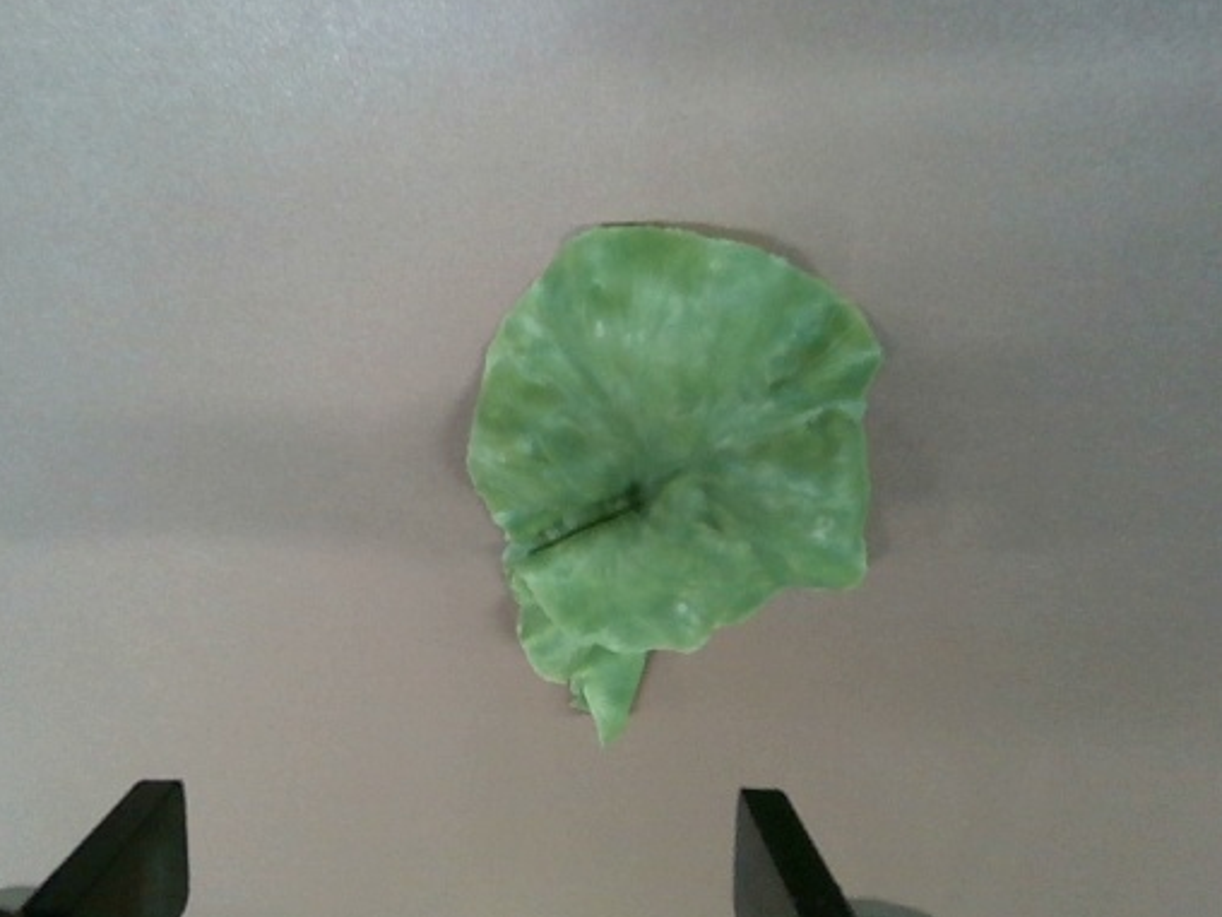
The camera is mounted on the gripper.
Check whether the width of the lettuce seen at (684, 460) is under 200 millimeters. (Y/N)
Y

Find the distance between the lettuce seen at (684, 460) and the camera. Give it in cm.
23.7

